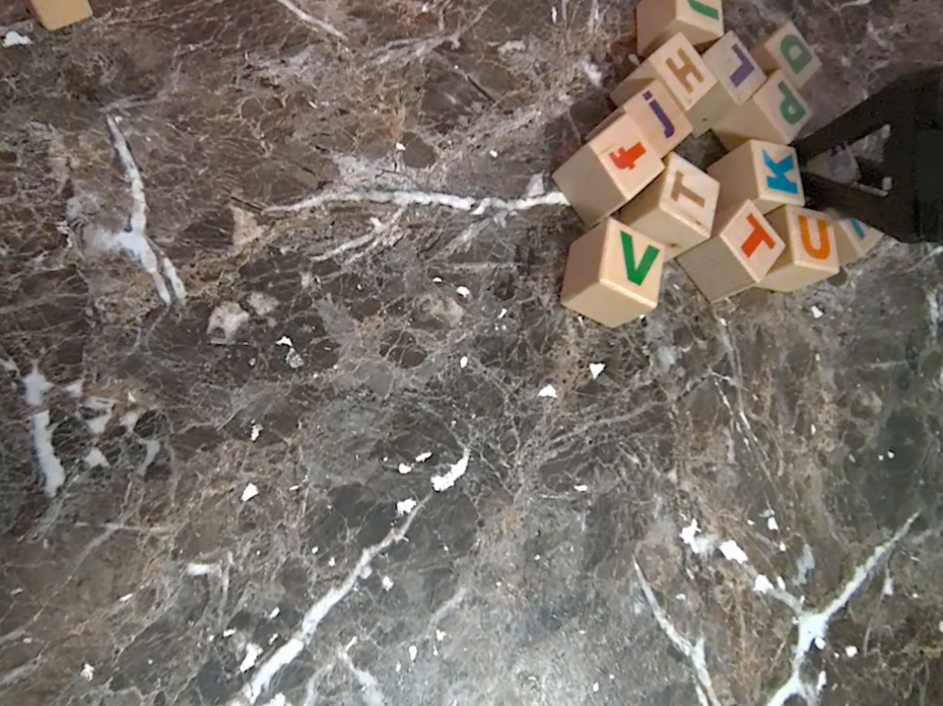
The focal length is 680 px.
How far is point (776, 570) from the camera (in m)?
0.317
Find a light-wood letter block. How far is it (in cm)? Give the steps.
Pixel: (613, 275)
Edges: (569, 253), (658, 295)
Apparent size = √((658 − 569)² + (295 − 253)²) = 98 px
Actual size ≈ 4.1 cm
Distance = focal length × actual size ÷ apparent size = 680 × 4.1 ÷ 98 = 28.4 cm
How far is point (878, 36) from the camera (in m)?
0.443
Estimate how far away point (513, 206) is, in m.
0.310
